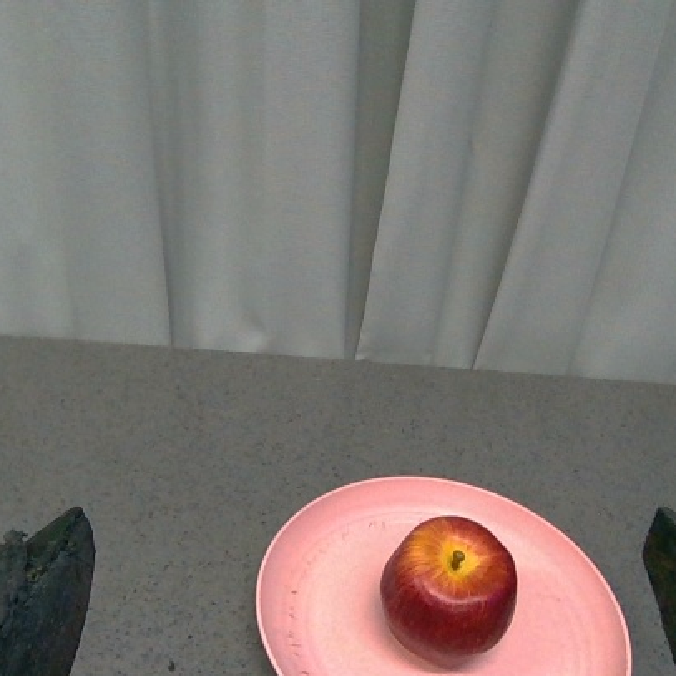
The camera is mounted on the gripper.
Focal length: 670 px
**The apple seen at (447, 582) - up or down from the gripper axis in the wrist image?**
down

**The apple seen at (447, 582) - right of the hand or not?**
yes

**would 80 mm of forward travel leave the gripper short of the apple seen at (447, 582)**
yes

